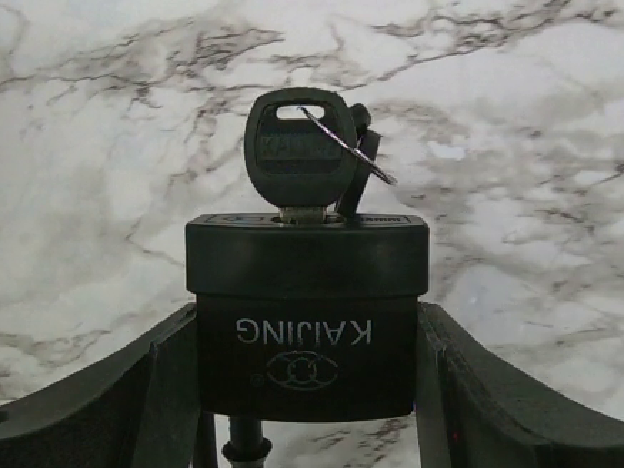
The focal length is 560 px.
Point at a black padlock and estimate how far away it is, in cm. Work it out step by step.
Location: (307, 304)
Opposite edges: (307, 89), (307, 421)
Apparent span = 421 − 89 = 332 px
True span ≈ 7.8 cm
Distance = focal length × true span ÷ apparent span = 560 × 7.8 ÷ 332 = 13.2 cm
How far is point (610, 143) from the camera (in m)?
0.225
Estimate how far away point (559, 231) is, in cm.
22.3
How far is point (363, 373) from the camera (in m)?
0.130
